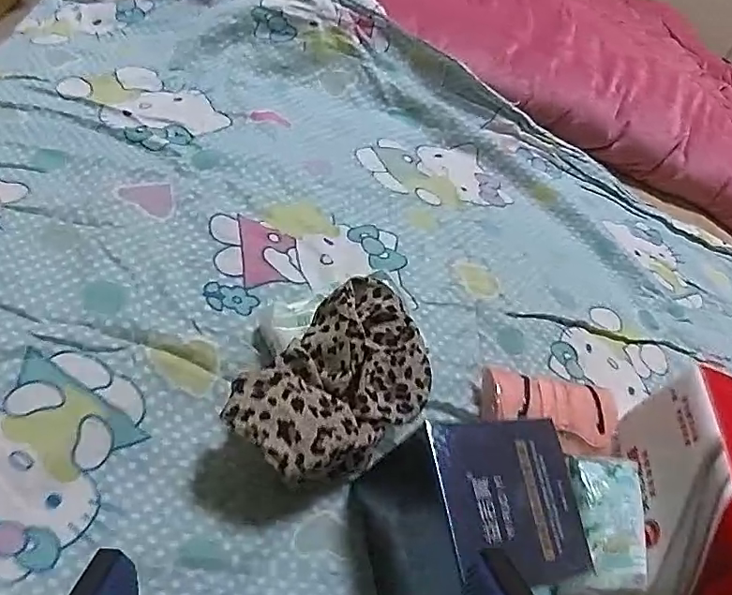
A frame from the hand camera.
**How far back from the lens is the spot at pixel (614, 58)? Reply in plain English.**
Estimated at 0.617 m.

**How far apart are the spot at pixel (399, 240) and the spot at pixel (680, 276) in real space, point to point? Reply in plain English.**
Best guess: 0.320 m.

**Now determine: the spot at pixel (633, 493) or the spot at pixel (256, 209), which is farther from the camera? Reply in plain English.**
The spot at pixel (256, 209) sits farther back.

